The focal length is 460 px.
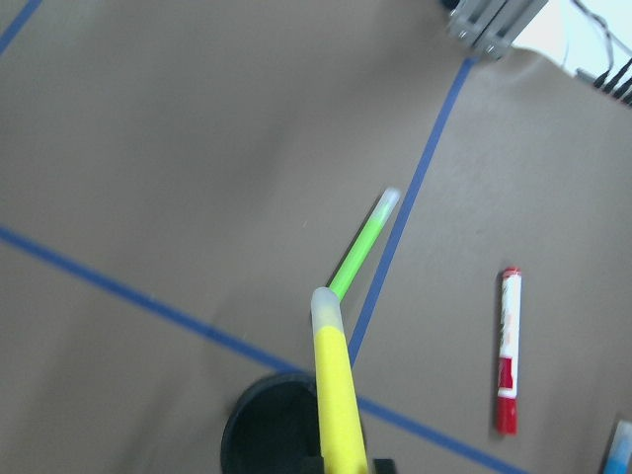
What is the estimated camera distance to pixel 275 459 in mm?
361

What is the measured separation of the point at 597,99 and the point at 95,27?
1.730 feet

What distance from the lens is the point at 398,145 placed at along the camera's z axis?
1.486 feet

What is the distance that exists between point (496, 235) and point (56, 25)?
0.46 meters

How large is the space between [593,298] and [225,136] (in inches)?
15.31

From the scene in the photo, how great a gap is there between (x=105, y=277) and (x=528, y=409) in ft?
1.27

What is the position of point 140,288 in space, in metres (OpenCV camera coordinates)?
(-0.146, 0.042, 0.381)

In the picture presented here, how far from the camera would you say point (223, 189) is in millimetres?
414

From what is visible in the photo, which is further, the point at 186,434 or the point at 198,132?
the point at 198,132

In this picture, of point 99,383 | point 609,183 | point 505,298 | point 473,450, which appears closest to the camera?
point 99,383

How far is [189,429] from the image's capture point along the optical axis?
0.36 m

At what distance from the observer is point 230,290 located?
1.291ft

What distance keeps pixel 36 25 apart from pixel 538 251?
52.2 cm

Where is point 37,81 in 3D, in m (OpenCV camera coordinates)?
(-0.250, -0.141, 0.408)

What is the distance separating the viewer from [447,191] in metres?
0.45

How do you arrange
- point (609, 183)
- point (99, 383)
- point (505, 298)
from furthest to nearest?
point (609, 183), point (505, 298), point (99, 383)

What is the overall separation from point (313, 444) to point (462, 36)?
0.42 metres

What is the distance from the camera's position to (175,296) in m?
0.38

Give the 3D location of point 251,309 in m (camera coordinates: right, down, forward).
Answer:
(-0.055, 0.061, 0.392)

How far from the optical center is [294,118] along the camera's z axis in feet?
1.45

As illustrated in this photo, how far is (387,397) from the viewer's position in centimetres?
39.3

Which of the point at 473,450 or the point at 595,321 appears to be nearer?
the point at 473,450
